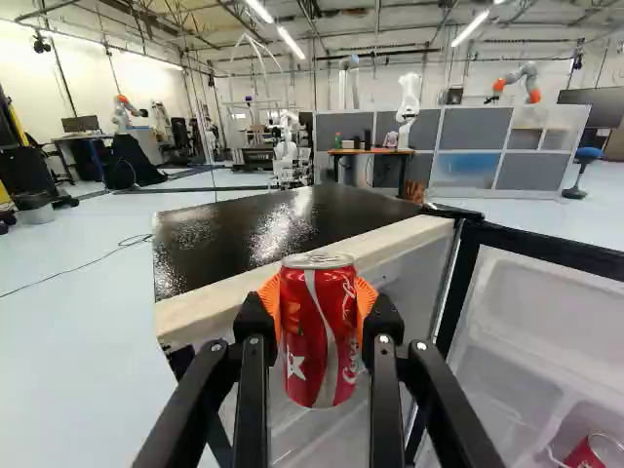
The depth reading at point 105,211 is 3.13 meters.
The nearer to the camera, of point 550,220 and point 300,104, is point 550,220.
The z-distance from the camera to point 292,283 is 0.15 meters.
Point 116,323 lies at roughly 1.22 meters from the camera.
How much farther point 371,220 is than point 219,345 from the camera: 0.27 meters.
